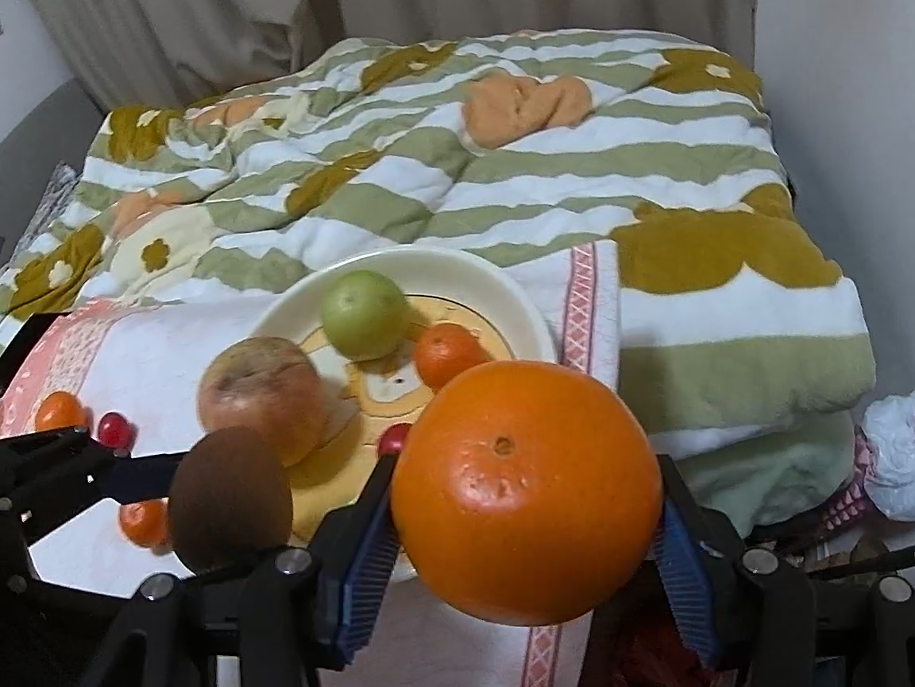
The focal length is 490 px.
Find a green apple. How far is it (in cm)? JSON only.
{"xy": [364, 305], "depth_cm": 25.1}
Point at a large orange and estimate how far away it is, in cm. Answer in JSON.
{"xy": [527, 481], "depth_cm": 8.1}
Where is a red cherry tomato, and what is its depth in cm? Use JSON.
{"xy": [144, 521], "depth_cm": 21.5}
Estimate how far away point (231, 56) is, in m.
1.058
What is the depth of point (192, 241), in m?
0.723
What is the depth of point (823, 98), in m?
0.677
